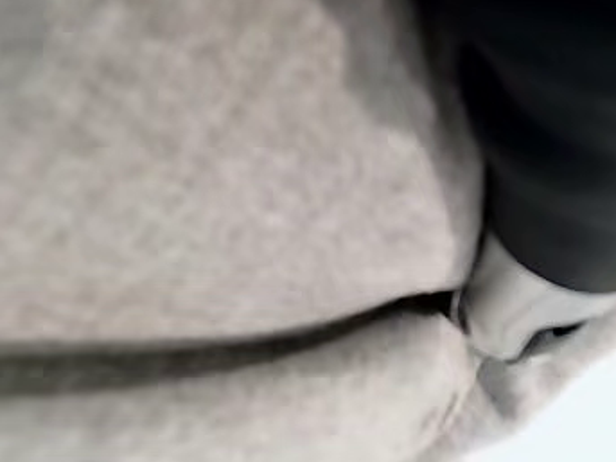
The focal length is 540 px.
Range to the point at (295, 256)? Reply in plain English.
Answer:
The camera depth at the point at (295, 256) is 7 centimetres.
Let me know the depth of the point at (9, 450). Reply in plain English.
Answer:
From the lens, the point at (9, 450) is about 7 centimetres away.
What's the camera depth reading for the grey cushion at pixel (85, 126)? Reply in plain English.
Answer:
Seen from the camera, the grey cushion at pixel (85, 126) lies at a depth of 6 centimetres.
How far is the point at (550, 256) to the grey cushion at pixel (85, 126)? Reply in plain English.
Answer:
The 3D distance between the point at (550, 256) and the grey cushion at pixel (85, 126) comes to 6 centimetres.
Give me the depth of the point at (584, 168). Reply in plain English.
Answer:
The range from the camera to the point at (584, 168) is 6 centimetres.
Estimate the camera's range to the point at (464, 9). Reply in plain English.
Answer:
Seen from the camera, the point at (464, 9) lies at a depth of 6 centimetres.
